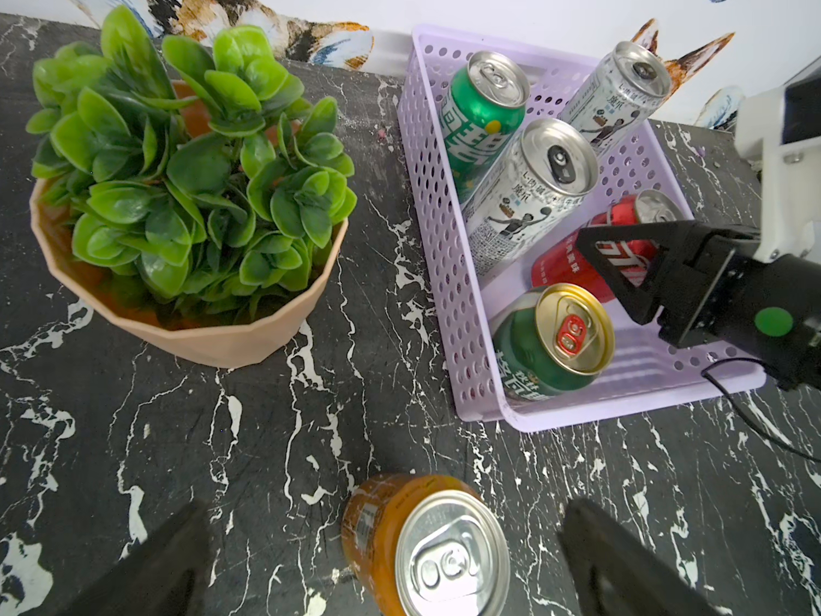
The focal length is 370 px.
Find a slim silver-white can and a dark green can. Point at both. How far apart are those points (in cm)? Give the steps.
Slim silver-white can: at (628, 85), depth ≈ 28.0 cm
Dark green can: at (551, 333), depth ≈ 21.7 cm
Offset in the image plane ≈ 19.5 cm
Depth offset = 28.0 - 21.7 = 6.3 cm
Distance = sqrt(offset in the image plane^2 + depth offset^2) = sqrt(19.5^2 + 6.3^2) = 20.5 cm
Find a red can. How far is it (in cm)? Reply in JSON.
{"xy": [558, 265], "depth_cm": 32.7}
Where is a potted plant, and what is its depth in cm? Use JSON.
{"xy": [191, 203], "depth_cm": 15.0}
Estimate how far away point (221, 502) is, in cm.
23.9
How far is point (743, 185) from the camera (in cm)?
55.1
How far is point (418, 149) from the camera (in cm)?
34.8
